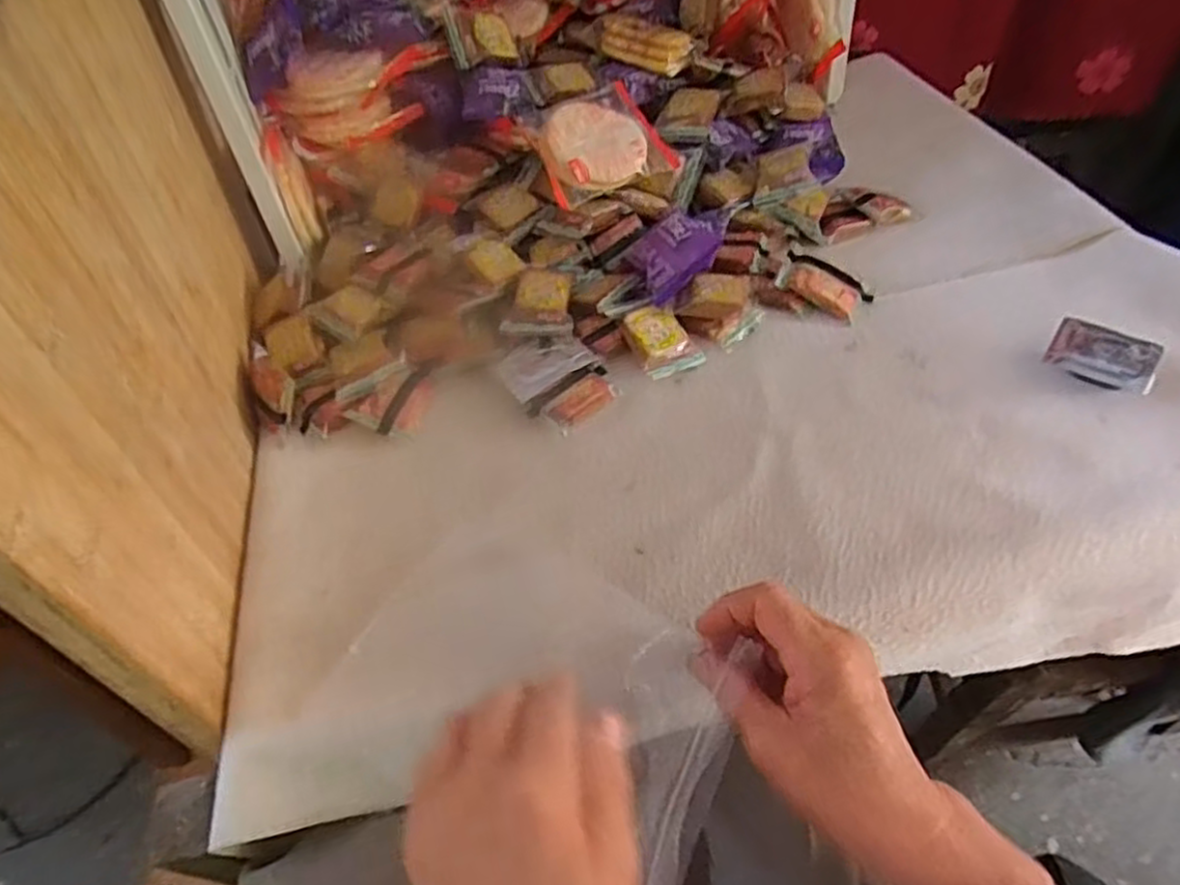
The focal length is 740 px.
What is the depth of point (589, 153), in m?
0.579
